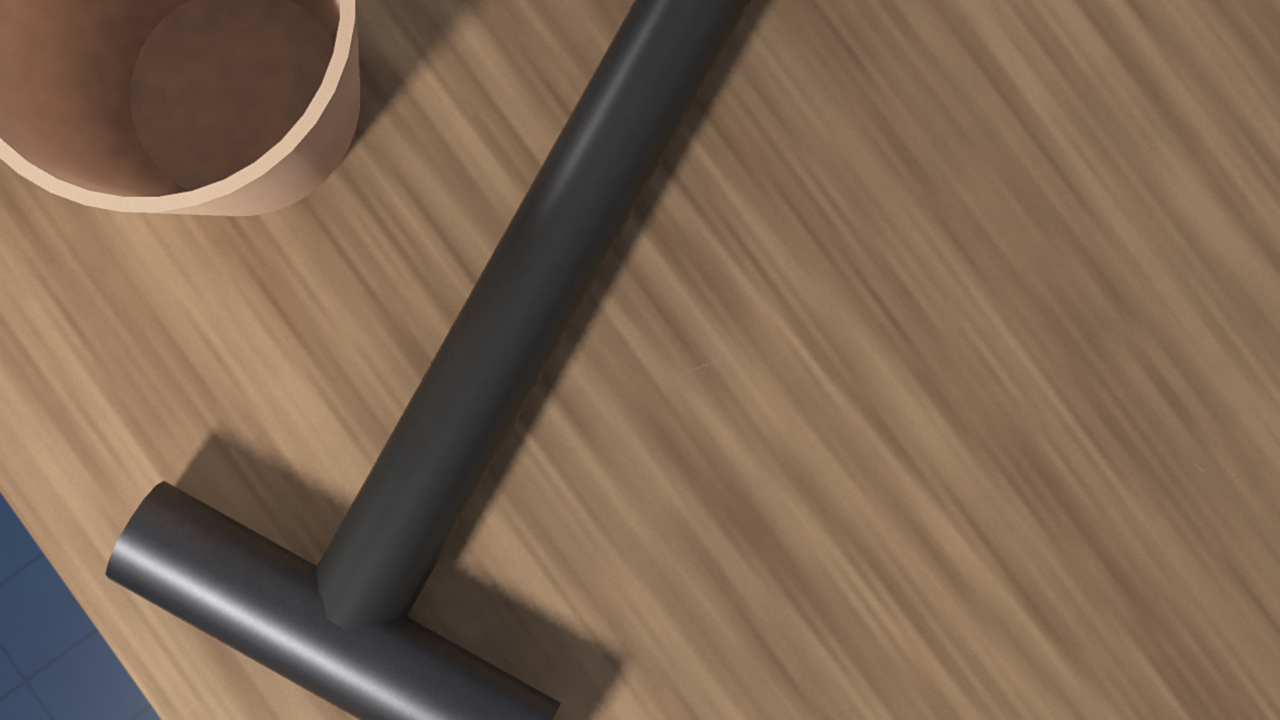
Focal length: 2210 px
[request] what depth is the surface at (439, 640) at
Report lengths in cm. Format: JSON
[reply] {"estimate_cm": 53}
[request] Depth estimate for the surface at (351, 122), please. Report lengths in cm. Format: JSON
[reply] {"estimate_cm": 53}
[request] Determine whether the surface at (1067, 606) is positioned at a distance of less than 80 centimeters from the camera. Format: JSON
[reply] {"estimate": true}
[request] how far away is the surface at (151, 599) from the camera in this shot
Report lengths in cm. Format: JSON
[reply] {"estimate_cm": 52}
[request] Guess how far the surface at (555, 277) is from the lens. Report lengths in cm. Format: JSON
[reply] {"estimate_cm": 52}
